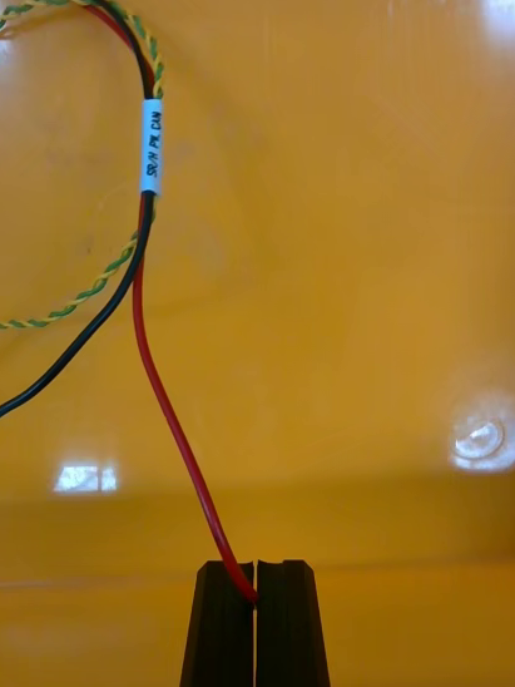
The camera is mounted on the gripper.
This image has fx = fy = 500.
### Work out how far pixel (216, 391) is from the camera's viewpoint. Tell me briefly.
About 0.167 metres.

### Distance of pixel (343, 389) from the lens? Tell me briefly.
0.167 metres or so.

### Give the 3D distance separating pixel (239, 158) and pixel (211, 282). Tell me briefly.
~0.038 metres

### what is distance of pixel (211, 282) to the camera
Tell me briefly.
It's about 0.154 metres away.

